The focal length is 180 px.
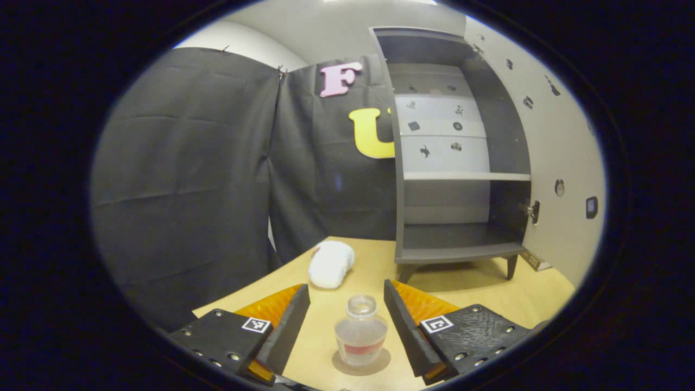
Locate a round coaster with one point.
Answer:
(380,363)

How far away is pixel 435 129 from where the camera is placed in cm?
55.3

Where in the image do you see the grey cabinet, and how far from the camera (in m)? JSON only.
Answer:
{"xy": [461, 163], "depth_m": 0.533}

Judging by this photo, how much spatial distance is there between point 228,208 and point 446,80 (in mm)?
1257

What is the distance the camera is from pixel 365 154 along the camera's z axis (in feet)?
2.774

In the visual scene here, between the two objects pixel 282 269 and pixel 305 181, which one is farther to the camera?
pixel 305 181

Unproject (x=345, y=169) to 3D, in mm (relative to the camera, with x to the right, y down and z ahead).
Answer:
(-6, -163, 905)

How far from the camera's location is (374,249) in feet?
2.423

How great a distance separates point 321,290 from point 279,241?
28.95 inches

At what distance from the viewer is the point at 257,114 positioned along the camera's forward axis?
0.899 m

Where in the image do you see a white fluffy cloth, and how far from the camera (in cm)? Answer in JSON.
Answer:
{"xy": [331, 263], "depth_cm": 46.1}

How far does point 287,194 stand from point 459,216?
3.057 feet

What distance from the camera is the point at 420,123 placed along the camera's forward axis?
57.0cm

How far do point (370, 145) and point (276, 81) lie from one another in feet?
3.384

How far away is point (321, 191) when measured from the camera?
960 mm

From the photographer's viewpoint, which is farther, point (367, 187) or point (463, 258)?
point (367, 187)

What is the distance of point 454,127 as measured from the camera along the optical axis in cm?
52.4

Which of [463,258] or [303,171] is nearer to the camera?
[463,258]

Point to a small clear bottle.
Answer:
[361, 332]

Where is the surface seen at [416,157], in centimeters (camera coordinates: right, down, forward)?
(26.1, -16.4, 58.9)

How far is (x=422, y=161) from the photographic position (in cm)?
58.4
